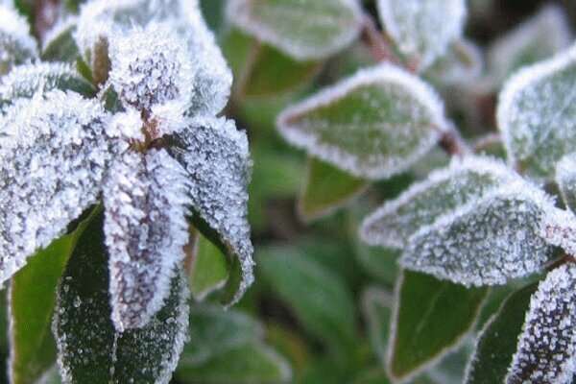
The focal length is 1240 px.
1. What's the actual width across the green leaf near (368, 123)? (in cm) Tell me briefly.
Maybe 1.7 cm.
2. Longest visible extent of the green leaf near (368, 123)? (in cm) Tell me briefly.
2.5 cm or so.
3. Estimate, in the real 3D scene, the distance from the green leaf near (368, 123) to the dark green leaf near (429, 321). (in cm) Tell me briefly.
approx 3.3 cm
